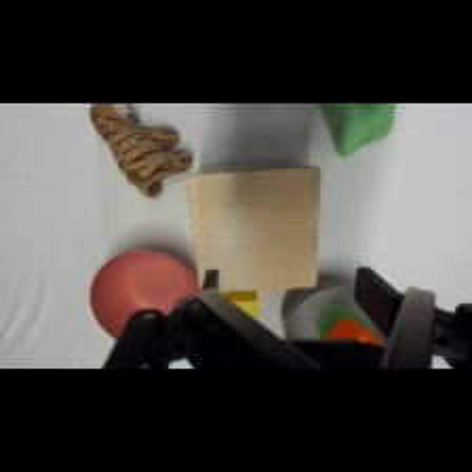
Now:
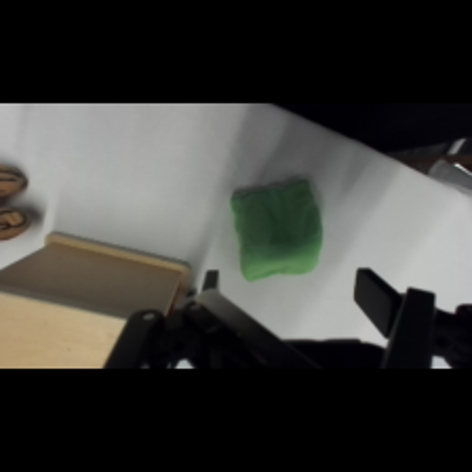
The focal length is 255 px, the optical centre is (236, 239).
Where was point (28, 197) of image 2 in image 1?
[181, 146]
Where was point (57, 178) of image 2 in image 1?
[197, 126]
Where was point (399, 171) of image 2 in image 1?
out of view
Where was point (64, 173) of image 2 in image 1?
[201, 122]
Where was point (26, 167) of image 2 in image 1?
[177, 126]
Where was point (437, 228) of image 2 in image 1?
out of view
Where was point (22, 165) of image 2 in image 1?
[174, 125]
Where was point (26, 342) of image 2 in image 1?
[235, 204]
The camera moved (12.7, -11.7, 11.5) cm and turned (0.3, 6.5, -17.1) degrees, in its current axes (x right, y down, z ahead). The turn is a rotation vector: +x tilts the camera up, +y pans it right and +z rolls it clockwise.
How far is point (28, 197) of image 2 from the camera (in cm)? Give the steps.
Same point in image 1: (181, 146)
Lens distortion: small
Corrected for the turn = (181, 146) rotated by (-0.3, -6.5, 17.1) degrees = (181, 129)
Parallax in x = 181 - 28 = 153 px
Pixels from centre = 181 - 236 = -55 px
Depth = (focal length · move right - pixels from centre · move ahead) / parallax = (255 · 12.7 - (-55) · 11.5) / 153 = (3238.5 - (-632.5)) / 153 = 3871 / 153 = 25.3 cm
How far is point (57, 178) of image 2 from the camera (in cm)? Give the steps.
Same point in image 1: (197, 126)
Lens distortion: small
Corrected for the turn = (197, 126) rotated by (-0.3, -6.5, 17.1) degrees = (203, 115)
Parallax in x = 203 - 57 = 146 px
Pixels from centre = 203 - 236 = -33 px
Depth = (focal length · move right - pixels from centre · move ahead) / parallax = (255 · 12.7 - (-33) · 11.5) / 146 = (3238.5 - (-379.5)) / 146 = 3618 / 146 = 24.8 cm
